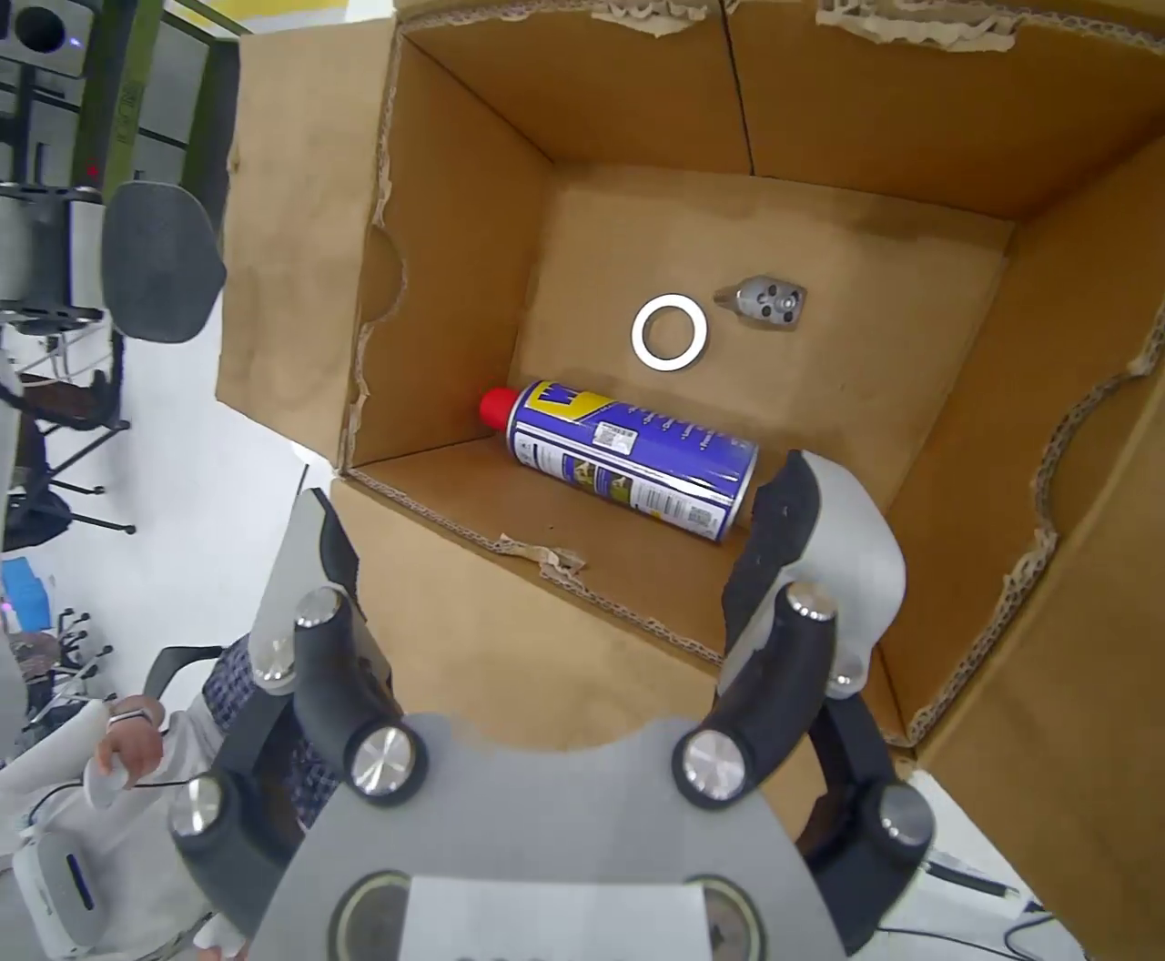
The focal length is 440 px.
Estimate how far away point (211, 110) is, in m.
1.081
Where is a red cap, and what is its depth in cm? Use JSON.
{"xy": [495, 409], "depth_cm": 32.3}
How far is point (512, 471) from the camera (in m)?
0.310
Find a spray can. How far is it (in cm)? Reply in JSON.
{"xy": [677, 471], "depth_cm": 25.4}
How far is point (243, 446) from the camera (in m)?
1.565
